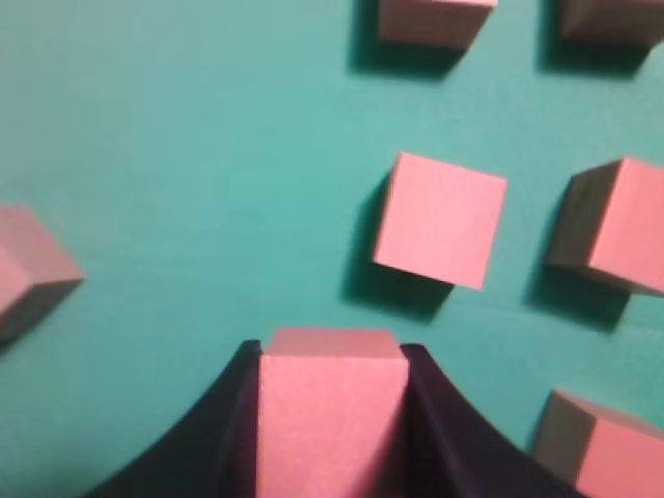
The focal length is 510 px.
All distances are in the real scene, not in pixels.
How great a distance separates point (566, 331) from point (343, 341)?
8.5cm

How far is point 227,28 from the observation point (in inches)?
6.49

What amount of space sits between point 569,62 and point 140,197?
14.4 cm

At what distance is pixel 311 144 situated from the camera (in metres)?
0.165

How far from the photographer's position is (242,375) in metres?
0.098

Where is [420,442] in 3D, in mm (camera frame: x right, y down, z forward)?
(14, 33, 80)

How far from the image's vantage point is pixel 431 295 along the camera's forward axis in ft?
0.539

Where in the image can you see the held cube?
[330, 416]

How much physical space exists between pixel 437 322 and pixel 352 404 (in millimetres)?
70

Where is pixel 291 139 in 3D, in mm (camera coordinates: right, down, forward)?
(-14, -29, 165)

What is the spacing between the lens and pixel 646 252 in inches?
5.32

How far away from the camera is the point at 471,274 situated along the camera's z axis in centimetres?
13.5

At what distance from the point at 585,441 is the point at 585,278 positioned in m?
0.050

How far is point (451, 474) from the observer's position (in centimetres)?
7.1

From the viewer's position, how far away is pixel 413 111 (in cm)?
16.4
